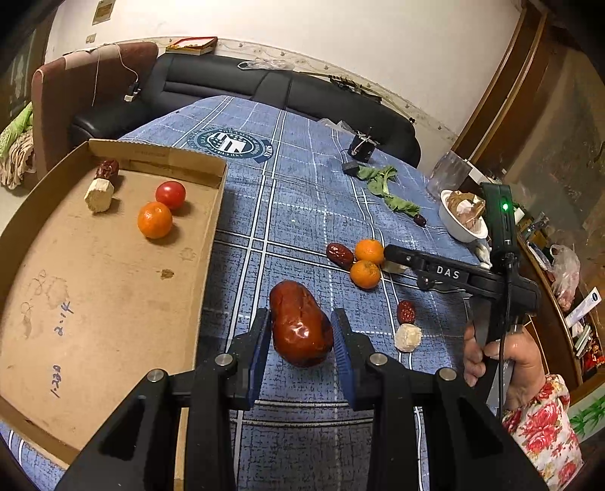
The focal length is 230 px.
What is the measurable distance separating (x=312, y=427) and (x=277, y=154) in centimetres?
39.6

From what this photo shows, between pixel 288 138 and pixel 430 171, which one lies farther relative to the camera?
pixel 430 171

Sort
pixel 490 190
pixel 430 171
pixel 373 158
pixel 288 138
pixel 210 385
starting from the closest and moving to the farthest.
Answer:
pixel 210 385, pixel 490 190, pixel 288 138, pixel 373 158, pixel 430 171

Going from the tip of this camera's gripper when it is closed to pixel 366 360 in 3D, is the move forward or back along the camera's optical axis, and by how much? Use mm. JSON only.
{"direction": "back", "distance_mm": 52}

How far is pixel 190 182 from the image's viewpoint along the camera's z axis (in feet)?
0.818

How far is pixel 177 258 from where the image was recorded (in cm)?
17.9

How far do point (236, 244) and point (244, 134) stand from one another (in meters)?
0.288

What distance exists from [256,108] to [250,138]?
21.8 cm

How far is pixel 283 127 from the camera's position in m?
0.502

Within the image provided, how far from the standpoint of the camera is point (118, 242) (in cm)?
15.8

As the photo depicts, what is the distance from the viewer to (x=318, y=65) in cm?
111.1

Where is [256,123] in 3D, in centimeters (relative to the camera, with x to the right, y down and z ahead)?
(-10.2, -30.2, 46.9)

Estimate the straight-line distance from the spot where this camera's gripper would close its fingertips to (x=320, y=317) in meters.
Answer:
0.018

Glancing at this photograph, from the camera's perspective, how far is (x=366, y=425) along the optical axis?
14.1 cm

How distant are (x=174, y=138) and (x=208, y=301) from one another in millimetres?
300

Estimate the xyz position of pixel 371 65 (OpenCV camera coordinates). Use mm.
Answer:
(448, -1209, 1072)

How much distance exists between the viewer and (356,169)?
0.421 m

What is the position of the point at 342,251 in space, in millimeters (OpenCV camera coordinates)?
(44, -3, 248)

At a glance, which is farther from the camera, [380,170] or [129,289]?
[380,170]

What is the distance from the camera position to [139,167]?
0.719 ft

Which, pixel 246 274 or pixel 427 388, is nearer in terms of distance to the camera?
pixel 427 388

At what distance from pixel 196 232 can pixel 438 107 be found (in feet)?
5.760

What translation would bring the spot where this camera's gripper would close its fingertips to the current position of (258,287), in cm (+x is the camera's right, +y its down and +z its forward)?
(-3.7, -0.6, 6.6)

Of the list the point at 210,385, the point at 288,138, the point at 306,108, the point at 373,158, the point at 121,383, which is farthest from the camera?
the point at 306,108

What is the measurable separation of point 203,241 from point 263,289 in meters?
0.072

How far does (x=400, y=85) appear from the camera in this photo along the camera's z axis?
3.707 ft

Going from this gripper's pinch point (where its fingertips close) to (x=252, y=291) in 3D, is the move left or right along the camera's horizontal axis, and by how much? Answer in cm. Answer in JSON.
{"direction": "left", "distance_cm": 4.1}
